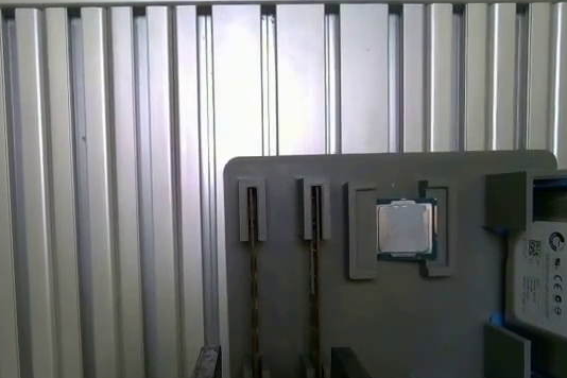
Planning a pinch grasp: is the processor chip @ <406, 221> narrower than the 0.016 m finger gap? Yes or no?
No
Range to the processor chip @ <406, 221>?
0.247 m
